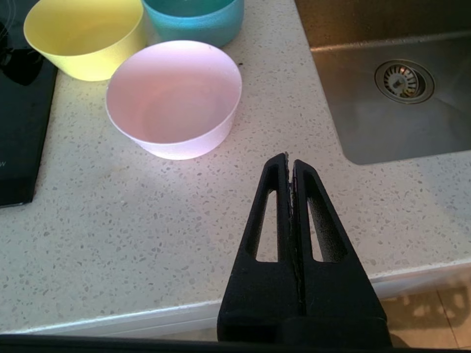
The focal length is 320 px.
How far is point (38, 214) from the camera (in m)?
0.279
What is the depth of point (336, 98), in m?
0.628
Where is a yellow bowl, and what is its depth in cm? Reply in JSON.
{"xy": [85, 33], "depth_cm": 36.4}
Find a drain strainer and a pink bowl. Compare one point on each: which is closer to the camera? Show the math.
Drain strainer: pixel (404, 80), depth ≈ 65.3 cm
Pink bowl: pixel (174, 86), depth ≈ 32.1 cm
Depths: 32.1 < 65.3
Answer: pink bowl
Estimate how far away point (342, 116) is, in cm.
60.5
